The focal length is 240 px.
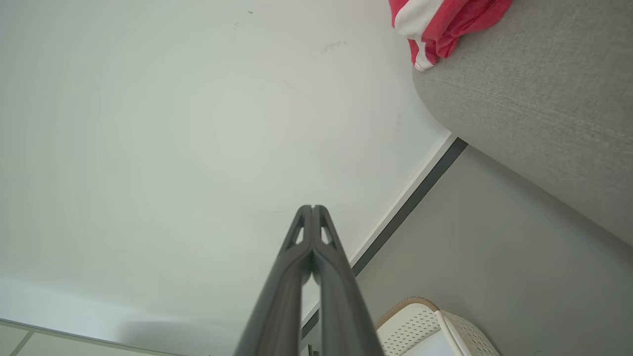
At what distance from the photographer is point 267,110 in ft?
1.763

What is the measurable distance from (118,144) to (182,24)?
303mm

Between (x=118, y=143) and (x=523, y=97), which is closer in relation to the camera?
(x=523, y=97)

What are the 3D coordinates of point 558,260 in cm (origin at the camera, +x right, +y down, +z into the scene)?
(40.8, 10.7, 38.7)

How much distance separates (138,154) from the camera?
559 millimetres

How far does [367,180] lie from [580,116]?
1.666ft

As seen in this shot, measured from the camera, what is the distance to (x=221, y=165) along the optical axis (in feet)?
1.959

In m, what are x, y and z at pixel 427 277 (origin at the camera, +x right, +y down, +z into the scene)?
(0.283, 0.203, 0.609)

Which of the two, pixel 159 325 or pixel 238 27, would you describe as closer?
pixel 238 27

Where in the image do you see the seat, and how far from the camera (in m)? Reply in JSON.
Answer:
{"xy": [544, 99], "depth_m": 0.183}

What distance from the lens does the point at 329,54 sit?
1.608 ft

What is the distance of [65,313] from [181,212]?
0.684 metres

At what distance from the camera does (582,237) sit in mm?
368

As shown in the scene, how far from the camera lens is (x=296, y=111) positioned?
0.546 m

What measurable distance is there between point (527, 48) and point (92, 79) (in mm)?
691

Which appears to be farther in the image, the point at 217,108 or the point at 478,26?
the point at 217,108

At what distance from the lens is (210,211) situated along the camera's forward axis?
0.665 meters

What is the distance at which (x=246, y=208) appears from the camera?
67.2 centimetres
